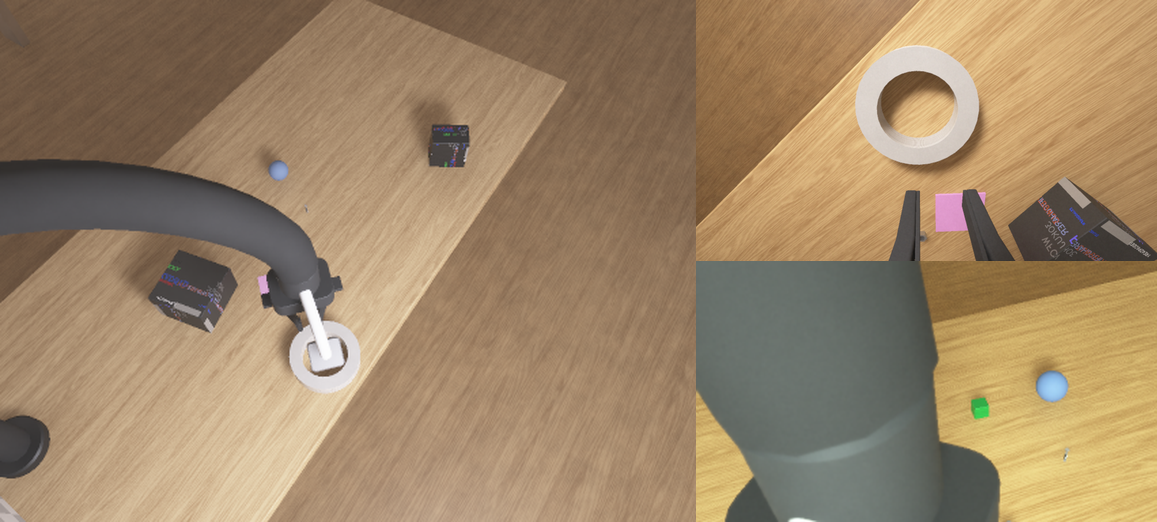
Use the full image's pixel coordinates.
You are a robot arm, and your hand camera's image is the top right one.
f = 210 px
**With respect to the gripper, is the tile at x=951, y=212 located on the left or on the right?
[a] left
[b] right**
b

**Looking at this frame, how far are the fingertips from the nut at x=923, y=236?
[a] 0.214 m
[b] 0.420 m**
a

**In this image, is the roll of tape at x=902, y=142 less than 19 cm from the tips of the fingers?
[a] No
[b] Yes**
b

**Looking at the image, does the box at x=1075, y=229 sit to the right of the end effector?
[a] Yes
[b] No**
a

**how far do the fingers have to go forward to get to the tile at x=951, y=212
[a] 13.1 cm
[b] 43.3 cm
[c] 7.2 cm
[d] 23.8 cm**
a

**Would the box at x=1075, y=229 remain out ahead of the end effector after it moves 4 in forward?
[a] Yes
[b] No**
b

